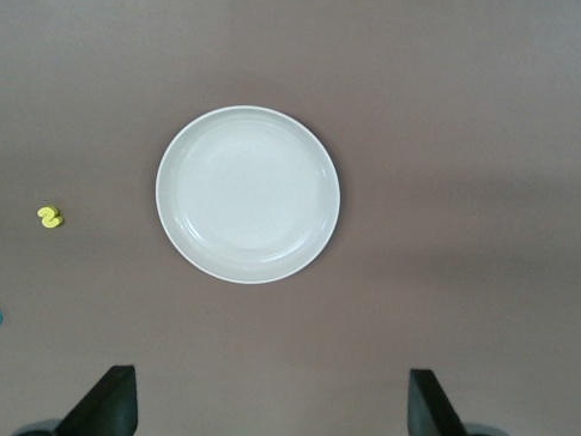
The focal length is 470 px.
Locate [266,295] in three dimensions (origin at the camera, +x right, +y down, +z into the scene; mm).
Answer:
(-29, 93, 563)

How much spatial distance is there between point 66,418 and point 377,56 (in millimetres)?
442

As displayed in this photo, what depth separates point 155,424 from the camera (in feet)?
2.073

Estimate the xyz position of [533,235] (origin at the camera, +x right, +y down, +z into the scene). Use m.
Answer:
(0.279, 0.020, 0.521)

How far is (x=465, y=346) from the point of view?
1.862 ft

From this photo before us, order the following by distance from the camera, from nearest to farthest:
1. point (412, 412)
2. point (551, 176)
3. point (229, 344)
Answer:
point (412, 412) → point (551, 176) → point (229, 344)

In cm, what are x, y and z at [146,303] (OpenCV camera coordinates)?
(-17.6, 10.5, 57.6)

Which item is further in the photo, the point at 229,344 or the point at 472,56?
the point at 229,344

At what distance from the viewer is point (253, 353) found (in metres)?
0.589

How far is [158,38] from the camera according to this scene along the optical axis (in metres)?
0.481

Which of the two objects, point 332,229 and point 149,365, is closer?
point 332,229

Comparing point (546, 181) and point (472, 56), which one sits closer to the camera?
point (472, 56)

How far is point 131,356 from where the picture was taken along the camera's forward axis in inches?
23.64

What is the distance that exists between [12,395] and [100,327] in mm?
168

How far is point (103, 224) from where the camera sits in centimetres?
54.8

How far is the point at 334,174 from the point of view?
1.608ft

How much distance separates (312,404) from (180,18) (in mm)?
487

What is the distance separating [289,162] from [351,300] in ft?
0.603

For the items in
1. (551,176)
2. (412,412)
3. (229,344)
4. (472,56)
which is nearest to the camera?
(412,412)

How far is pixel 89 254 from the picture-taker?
0.561 m

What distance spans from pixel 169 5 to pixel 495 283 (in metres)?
0.474

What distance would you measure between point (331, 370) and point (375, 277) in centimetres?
13.9

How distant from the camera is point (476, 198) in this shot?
512 mm
